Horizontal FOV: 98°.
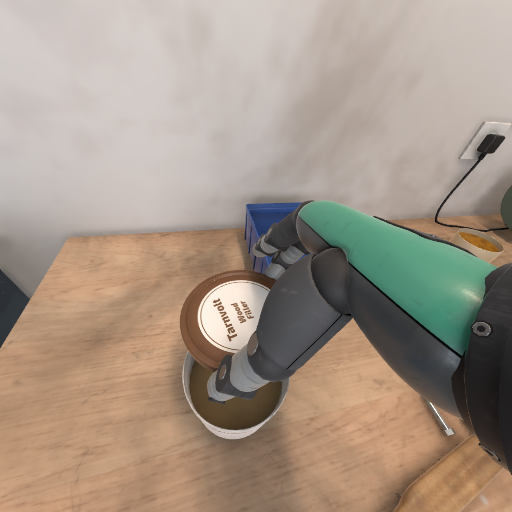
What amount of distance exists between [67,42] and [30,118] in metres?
0.126

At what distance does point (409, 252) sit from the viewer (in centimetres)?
7.4

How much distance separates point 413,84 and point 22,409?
779 mm

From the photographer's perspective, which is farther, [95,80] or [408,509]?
[95,80]

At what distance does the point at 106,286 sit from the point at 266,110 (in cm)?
42.3

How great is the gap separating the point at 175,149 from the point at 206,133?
2.53 inches

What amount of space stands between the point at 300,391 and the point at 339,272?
0.271 meters

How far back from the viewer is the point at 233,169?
0.454 meters

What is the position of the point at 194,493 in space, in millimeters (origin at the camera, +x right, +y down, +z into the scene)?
(-61, 236, 219)

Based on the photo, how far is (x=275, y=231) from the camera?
0.193 m

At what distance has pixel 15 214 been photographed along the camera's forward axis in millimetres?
420

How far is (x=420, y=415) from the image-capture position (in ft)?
0.944

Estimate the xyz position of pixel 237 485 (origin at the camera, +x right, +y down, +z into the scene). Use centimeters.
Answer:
(-1.9, 23.6, 22.6)

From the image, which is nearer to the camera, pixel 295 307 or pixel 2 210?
pixel 295 307

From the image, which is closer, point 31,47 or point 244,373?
point 244,373

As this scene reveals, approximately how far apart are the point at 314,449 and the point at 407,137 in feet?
1.991

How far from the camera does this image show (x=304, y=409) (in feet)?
0.920

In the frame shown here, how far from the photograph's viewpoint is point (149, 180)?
432 mm

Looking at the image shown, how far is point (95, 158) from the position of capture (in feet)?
1.270

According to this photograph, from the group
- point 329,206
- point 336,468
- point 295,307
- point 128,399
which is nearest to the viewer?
point 295,307

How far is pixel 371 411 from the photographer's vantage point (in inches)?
11.25

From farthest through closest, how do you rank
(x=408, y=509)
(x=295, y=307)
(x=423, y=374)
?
(x=408, y=509), (x=295, y=307), (x=423, y=374)

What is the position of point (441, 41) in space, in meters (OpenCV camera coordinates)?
(0.323, -0.373, 0.383)
